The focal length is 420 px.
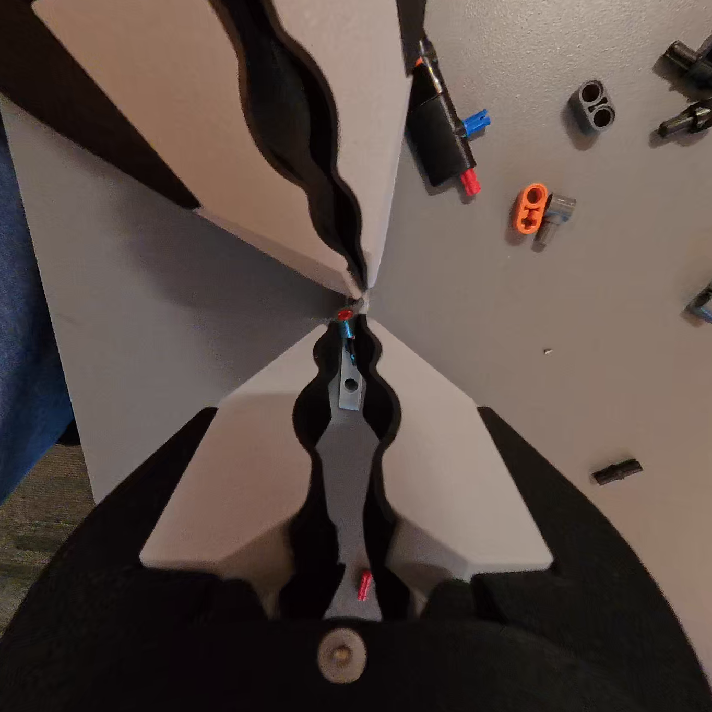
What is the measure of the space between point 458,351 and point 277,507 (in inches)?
4.35

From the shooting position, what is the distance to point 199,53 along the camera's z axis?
7.8cm

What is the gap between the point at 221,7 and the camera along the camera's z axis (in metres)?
0.076

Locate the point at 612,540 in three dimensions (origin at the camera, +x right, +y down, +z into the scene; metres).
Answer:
(0.041, 0.030, 0.067)

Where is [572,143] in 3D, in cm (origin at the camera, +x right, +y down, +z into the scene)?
(7.0, -6.8, 14.0)

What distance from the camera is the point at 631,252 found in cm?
14.6

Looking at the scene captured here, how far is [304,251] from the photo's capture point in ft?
0.380

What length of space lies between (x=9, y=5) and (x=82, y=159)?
11.3 cm

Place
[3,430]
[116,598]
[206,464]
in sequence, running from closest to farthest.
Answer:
1. [116,598]
2. [206,464]
3. [3,430]

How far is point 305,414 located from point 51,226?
0.501 ft

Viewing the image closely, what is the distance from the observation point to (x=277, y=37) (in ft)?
0.274

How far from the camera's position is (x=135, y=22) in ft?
0.238

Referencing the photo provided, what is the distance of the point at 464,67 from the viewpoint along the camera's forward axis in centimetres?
13.8

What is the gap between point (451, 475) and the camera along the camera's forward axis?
3.05 inches

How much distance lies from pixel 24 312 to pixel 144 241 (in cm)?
6.7

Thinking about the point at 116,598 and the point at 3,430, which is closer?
the point at 116,598

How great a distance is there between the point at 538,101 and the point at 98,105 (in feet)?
0.415

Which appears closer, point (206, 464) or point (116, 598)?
point (116, 598)

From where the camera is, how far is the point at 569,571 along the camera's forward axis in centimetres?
6.2

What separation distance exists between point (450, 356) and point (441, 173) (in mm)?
66

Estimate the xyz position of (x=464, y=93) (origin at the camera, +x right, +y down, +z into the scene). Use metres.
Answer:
(0.035, -0.085, 0.140)

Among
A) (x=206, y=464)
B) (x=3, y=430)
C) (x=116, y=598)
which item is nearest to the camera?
(x=116, y=598)
